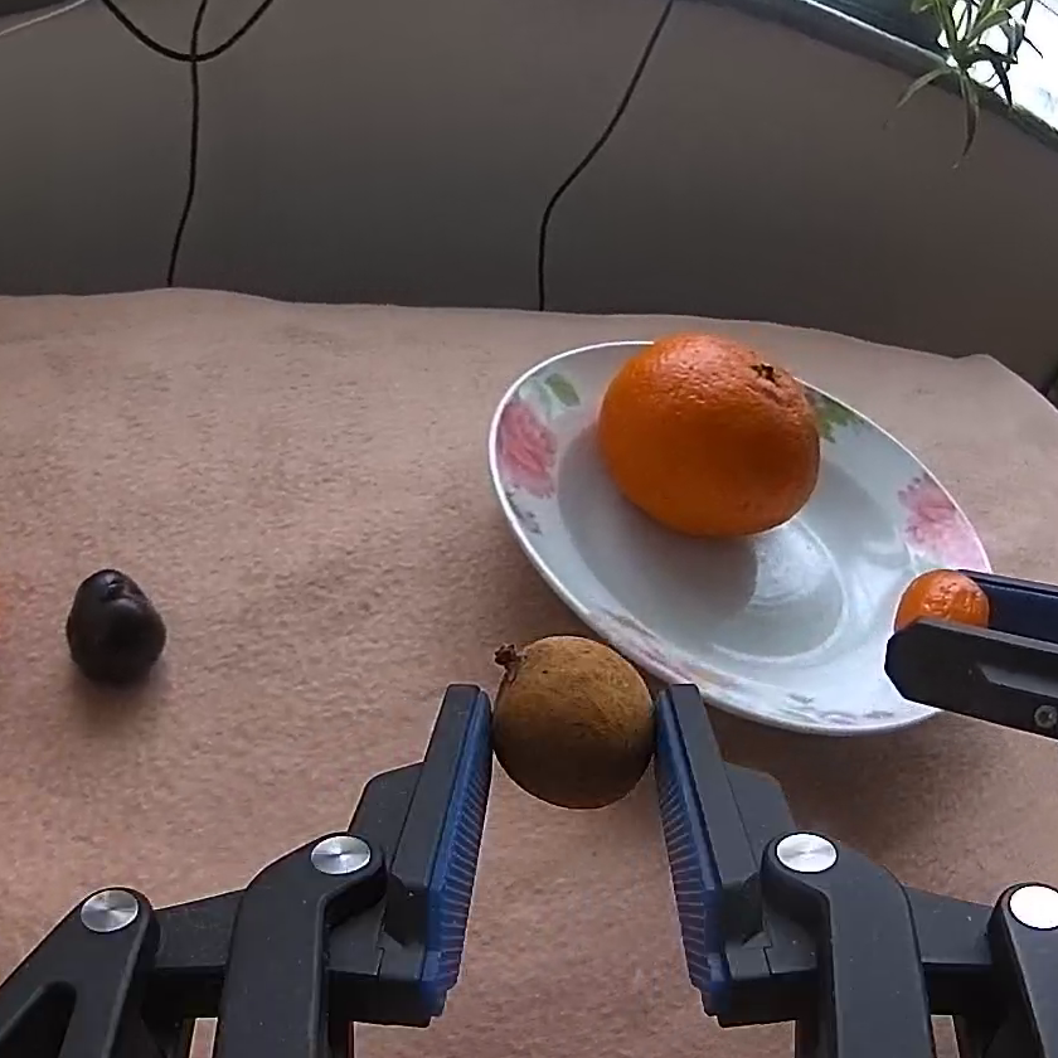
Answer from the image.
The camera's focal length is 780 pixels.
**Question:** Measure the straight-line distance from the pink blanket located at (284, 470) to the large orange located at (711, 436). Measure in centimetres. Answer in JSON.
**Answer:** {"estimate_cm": 13.4}

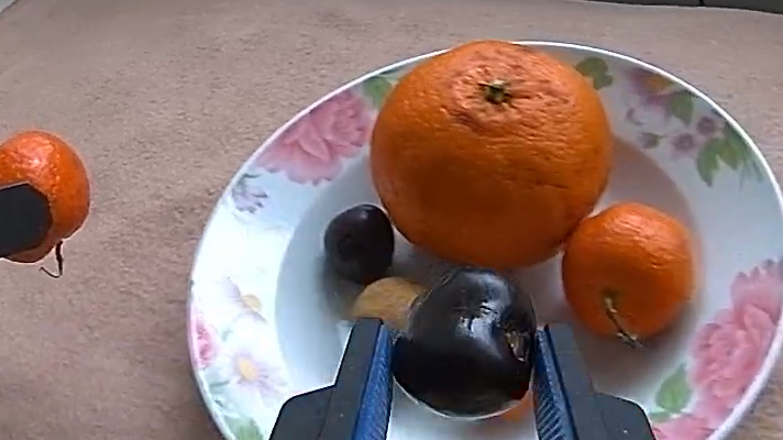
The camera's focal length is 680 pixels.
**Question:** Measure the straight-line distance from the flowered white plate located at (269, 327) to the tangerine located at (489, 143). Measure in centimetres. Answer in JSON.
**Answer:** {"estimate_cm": 8.5}

